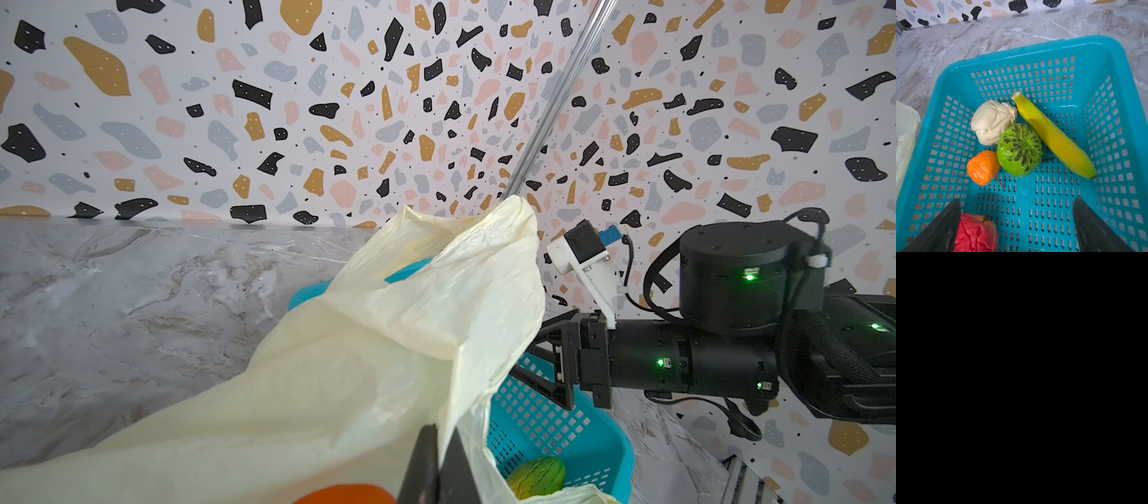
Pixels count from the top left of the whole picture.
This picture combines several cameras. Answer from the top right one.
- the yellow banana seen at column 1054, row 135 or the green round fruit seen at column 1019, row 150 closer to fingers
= green round fruit
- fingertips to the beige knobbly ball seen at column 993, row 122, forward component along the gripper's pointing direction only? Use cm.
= 14.1
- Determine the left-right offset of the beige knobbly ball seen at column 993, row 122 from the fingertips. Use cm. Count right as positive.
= -3.5
